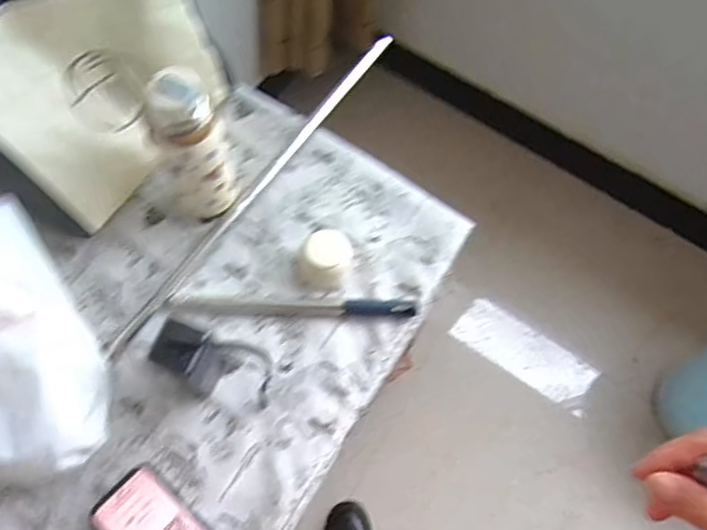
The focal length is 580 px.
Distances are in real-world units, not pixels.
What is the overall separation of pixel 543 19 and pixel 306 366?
3.857 ft

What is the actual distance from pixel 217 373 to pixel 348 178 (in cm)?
30.6

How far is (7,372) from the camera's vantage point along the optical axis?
527 millimetres

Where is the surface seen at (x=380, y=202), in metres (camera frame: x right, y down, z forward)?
(0.035, -0.082, 0.755)

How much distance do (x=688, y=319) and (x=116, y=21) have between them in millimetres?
1504

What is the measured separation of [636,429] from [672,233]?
527 mm

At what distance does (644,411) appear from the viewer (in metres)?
1.34

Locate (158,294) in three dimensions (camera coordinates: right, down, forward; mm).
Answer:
(-246, 37, 712)

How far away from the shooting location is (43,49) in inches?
22.86

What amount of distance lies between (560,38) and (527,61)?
0.364 feet

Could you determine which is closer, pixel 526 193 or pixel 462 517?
pixel 462 517

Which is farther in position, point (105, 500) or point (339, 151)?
point (339, 151)

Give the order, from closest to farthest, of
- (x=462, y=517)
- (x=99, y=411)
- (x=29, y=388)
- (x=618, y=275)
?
(x=29, y=388), (x=99, y=411), (x=462, y=517), (x=618, y=275)

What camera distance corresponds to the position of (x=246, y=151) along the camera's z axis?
77.4cm

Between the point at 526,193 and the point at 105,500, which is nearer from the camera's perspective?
the point at 105,500

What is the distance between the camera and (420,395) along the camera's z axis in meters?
1.32

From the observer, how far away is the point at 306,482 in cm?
63.8

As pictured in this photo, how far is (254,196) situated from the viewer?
2.462ft

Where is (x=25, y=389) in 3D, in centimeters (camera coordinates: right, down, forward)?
(-31.5, 12.0, 53.8)

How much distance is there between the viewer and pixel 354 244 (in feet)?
2.45

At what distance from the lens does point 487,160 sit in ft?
5.61

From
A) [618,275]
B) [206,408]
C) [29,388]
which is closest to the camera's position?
[29,388]

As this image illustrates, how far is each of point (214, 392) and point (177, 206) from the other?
0.25m
